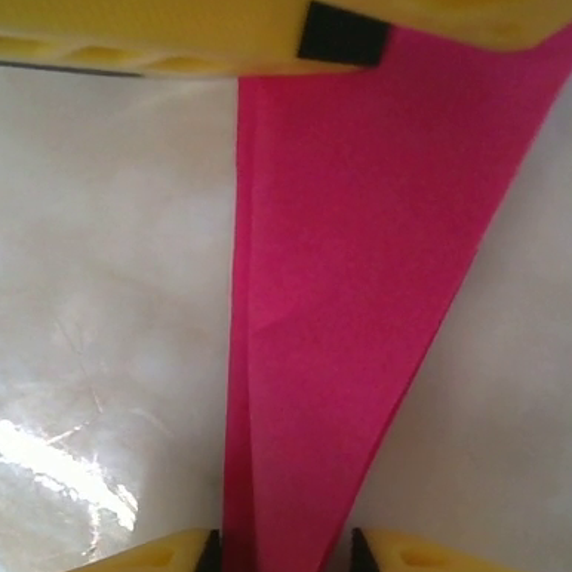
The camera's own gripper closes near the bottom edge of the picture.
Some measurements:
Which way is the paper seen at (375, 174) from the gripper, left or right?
Right.
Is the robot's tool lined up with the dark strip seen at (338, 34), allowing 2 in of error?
No.
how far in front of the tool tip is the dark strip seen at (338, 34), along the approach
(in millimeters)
25 mm.
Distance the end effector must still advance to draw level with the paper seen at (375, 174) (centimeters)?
2.0 cm.
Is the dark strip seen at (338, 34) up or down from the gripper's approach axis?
Up.
